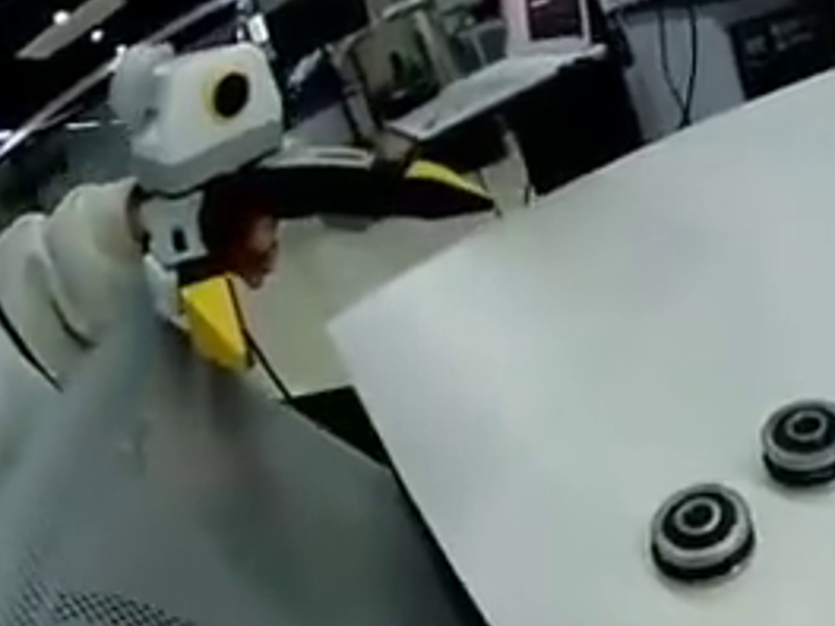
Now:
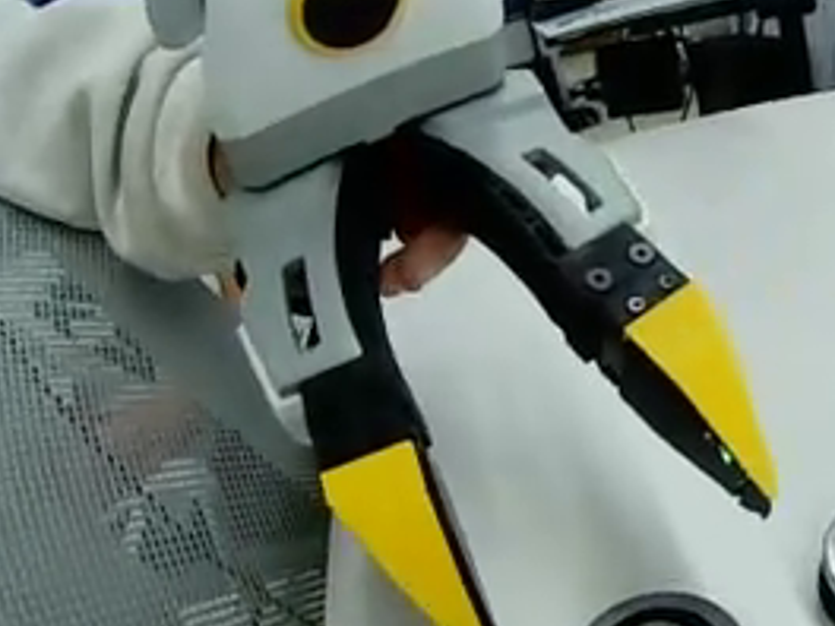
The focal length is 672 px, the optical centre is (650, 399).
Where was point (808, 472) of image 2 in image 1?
[738, 415]
